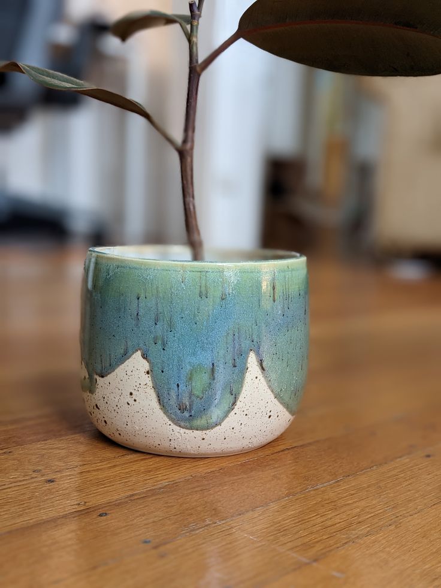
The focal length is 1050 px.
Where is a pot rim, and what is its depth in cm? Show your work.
Location: (184, 255)
Opposite edges: (87, 253), (305, 259)
Span in the image = sqrt((305 - 87)^2 + (259 - 253)^2) = 218 px
Physical span ≈ 15.4 cm
Depth = focal length * physical span / span in the image = 1050 * 15.4 / 218 = 74.2 cm
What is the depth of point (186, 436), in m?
0.661
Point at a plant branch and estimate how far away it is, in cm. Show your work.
Location: (219, 51)
Opposite edges: (198, 71), (240, 32)
Span in the image = sqrt((240 - 198)^2 + (71 - 32)^2) = 57 px
Physical span ≈ 3.7 cm
Depth = focal length * physical span / span in the image = 1050 * 3.7 / 57 = 68.2 cm
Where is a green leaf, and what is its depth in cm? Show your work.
Location: (147, 23)
Opposite edges: (111, 27), (190, 18)
Span in the image = sqrt((190 - 111)^2 + (27 - 18)^2) = 80 px
Physical span ≈ 5.7 cm
Depth = focal length * physical span / span in the image = 1050 * 5.7 / 80 = 74.8 cm
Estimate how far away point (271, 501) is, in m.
0.629
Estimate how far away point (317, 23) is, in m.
0.647
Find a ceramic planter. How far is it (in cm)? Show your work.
Location: (194, 347)
Opposite edges: (82, 347), (307, 347)
Span in the image = 307 - 82 = 225 px
Physical span ≈ 14.1 cm
Depth = focal length * physical span / span in the image = 1050 * 14.1 / 225 = 65.8 cm
